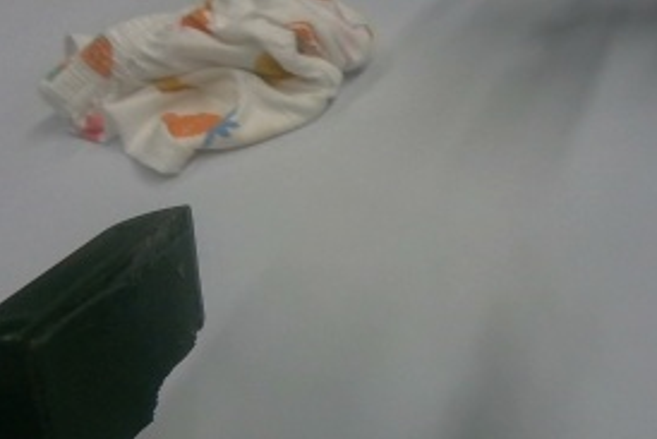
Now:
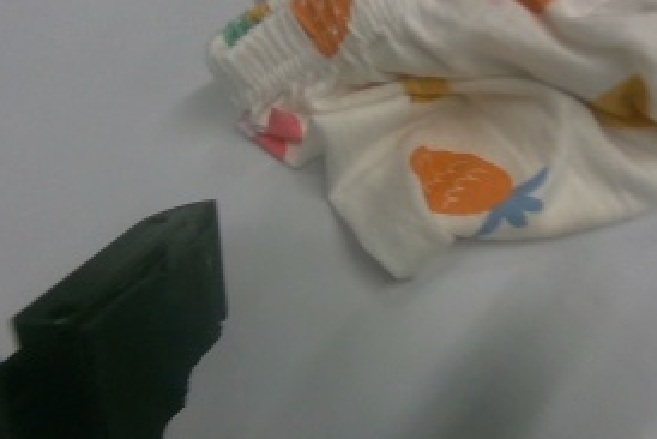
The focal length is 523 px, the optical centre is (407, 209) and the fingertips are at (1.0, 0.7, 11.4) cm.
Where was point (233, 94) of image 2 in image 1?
[59, 109]
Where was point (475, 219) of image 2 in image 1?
[200, 137]
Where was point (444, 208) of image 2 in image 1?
[182, 135]
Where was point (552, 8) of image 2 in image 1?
[210, 26]
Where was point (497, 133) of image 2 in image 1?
[215, 100]
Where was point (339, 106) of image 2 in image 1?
[119, 102]
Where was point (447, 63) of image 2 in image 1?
[169, 66]
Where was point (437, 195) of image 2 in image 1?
[178, 130]
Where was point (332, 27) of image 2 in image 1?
[105, 62]
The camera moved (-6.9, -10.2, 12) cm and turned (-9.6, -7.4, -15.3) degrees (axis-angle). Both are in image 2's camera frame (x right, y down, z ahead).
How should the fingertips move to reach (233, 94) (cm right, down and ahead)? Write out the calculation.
In image 1: (59, 109)
Lens distortion: small
Corrected for the turn = (59, 109) rotated by (9.6, 7.4, 15.3) degrees = (180, -55)
Disparity in y = -55 - 94 = -149 px
Pixels from centre = -55 - 209 = -264 px
Depth = (focal length * move down - pixels from centre * move ahead) / disparity = (523 * (-10.2) - (-264) * 12) / (-149) = (-5334.6 - (-3168)) / (-149) = -2166.6 / (-149) = 14.5 cm
Right of the camera = (x - centre x) * depth / focal length = (233 - 407) * 14.5 / 523 = -4.8 cm
Down from the camera = (y - centre y) * depth / focal length = (94 - 209) * 14.5 / 523 = -3.2 cm
From the fingertips = (right, down, depth) - fingertips = (-4.8, -3.2, 14.5) - (1.0, 0.7, 11.4) = (-5.8, -3.9, 3.1) cm
Between the fingers? no
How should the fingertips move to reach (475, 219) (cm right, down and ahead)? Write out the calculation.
In image 1: (200, 137)
Lens distortion: small
Corrected for the turn = (200, 137) rotated by (9.6, 7.4, 15.3) degrees = (304, 6)
Disparity in y = 6 - 219 = -213 px
Pixels from centre = 6 - 209 = -203 px
Depth = (focal length * move down - pixels from centre * move ahead) / disparity = (523 * (-10.2) - (-203) * 12) / (-213) = (-5334.6 - (-2436)) / (-213) = -2898.6 / (-213) = 13.6 cm
Right of the camera = (x - centre x) * depth / focal length = (475 - 407) * 13.6 / 523 = 1.8 cm
Down from the camera = (y - centre y) * depth / focal length = (219 - 209) * 13.6 / 523 = 0.3 cm
From the fingertips = (right, down, depth) - fingertips = (1.8, 0.3, 13.6) - (1.0, 0.7, 11.4) = (0.8, -0.4, 2.2) cm
Between the fingers? no
